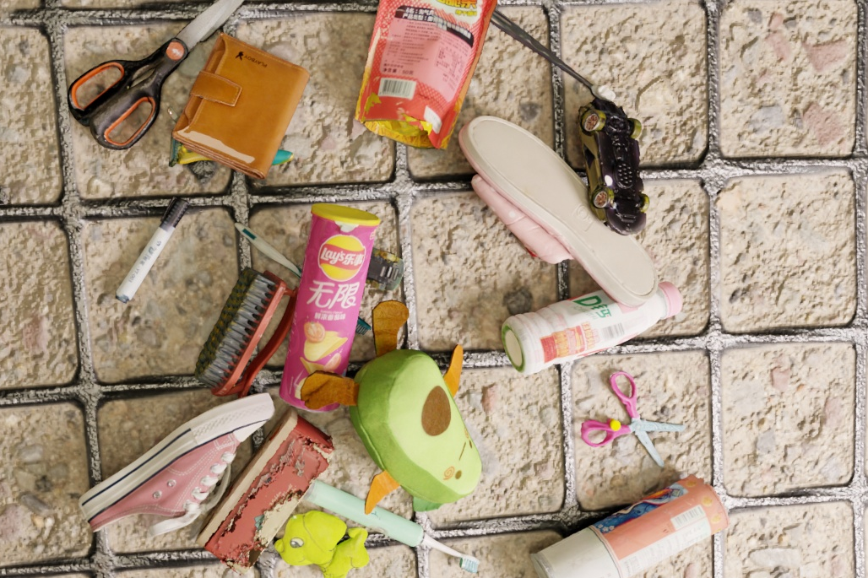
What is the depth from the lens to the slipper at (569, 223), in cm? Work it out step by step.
Edge pixels: (470, 121), (656, 290)
Actual size across the view ≈ 27.1 cm
Size in pixels = sqrt((656 - 470)^2 + (290 - 121)^2) = 251 px
Focal length ≈ 770 px
Distance from the camera = focal length * actual size / size in pixels = 770 * 27.1 / 251 = 83.1 cm
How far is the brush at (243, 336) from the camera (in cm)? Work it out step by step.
Edge pixels: (276, 275), (214, 395)
Actual size across the view ≈ 14.6 cm
Size in pixels = sqrt((276 - 214)^2 + (395 - 275)^2) = 135 px
Distance from the camera = focal length * actual size / size in pixels = 770 * 14.6 / 135 = 83.3 cm
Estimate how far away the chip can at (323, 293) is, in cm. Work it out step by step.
Edge pixels: (340, 204), (303, 408)
Actual size across the view ≈ 21.8 cm
Size in pixels = sqrt((340 - 303)^2 + (408 - 204)^2) = 207 px
Distance from the camera = focal length * actual size / size in pixels = 770 * 21.8 / 207 = 81.1 cm
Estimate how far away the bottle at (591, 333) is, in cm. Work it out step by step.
Edge pixels: (505, 350), (681, 297)
Actual size across the view ≈ 20.7 cm
Size in pixels = sqrt((681 - 505)^2 + (350 - 297)^2) = 184 px
Distance from the camera = focal length * actual size / size in pixels = 770 * 20.7 / 184 = 86.6 cm
